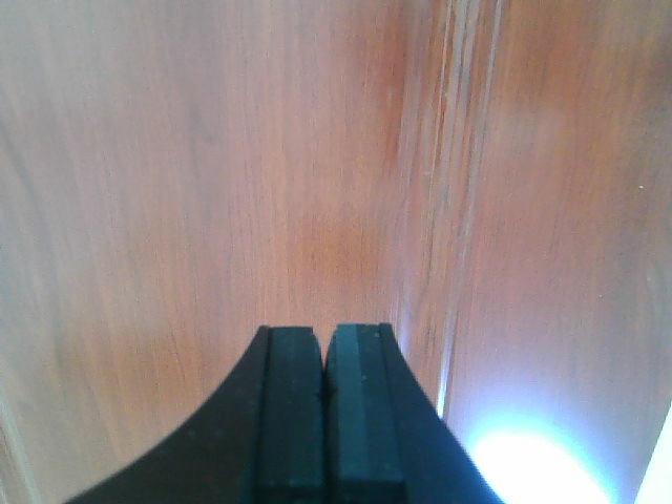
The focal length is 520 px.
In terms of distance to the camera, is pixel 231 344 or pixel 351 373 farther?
pixel 231 344

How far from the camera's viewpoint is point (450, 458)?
0.069m

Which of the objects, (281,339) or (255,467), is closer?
(255,467)

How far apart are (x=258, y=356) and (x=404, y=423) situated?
3.0 centimetres

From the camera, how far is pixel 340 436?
7.1 centimetres

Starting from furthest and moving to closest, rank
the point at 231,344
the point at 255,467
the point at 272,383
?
1. the point at 231,344
2. the point at 272,383
3. the point at 255,467

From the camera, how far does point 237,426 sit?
73 millimetres

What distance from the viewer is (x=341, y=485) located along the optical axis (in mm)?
64

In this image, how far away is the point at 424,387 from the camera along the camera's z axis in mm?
437

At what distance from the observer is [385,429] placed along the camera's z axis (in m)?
0.074

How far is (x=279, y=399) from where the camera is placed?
0.082 m

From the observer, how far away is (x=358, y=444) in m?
0.070

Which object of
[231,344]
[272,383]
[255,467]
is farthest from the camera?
[231,344]

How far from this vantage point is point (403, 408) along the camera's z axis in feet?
0.263

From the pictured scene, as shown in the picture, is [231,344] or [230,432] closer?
[230,432]

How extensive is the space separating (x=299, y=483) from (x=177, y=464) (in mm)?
15

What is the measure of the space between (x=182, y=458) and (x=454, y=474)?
1.36 inches

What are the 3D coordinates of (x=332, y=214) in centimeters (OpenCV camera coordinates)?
(0.4, -0.9, 33.7)

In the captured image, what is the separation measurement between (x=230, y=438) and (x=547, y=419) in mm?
445

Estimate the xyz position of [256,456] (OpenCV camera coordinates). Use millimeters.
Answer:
(-9, 30, 68)

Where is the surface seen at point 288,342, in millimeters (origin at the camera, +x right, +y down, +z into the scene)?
(-7, 21, 97)
